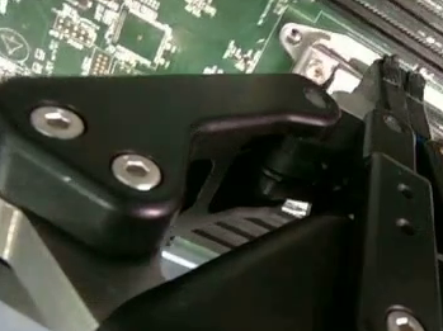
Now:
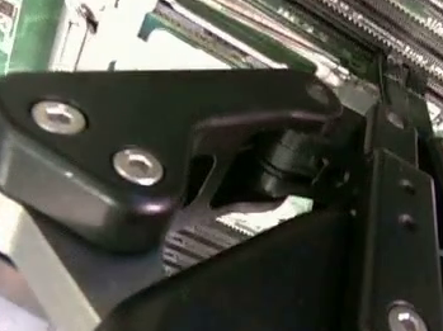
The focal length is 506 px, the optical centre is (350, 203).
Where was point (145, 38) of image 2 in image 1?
hidden
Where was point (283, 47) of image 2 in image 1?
out of view
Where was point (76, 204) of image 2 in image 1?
moved
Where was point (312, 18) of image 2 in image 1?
out of view
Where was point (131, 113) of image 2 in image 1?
on the gripper
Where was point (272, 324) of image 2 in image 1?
on the gripper
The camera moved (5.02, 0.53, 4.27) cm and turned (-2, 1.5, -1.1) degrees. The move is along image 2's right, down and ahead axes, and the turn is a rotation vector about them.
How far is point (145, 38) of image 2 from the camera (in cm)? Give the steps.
Match in image 1: hidden, so can't triangulate
Estimated depth ≈ 13.9 cm
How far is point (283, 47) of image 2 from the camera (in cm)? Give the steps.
Match in image 1: out of view, so can't triangulate
Estimated depth ≈ 14.5 cm
